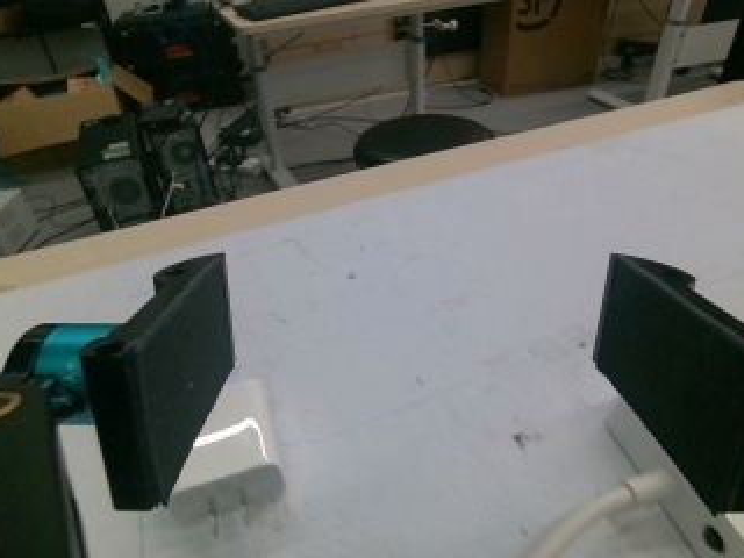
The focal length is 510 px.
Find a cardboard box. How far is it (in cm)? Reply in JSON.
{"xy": [542, 36], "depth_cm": 248.3}
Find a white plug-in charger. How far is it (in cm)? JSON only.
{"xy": [231, 480], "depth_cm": 21.1}
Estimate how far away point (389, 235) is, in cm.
37.9
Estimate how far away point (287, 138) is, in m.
2.372
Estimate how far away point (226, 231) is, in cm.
42.2
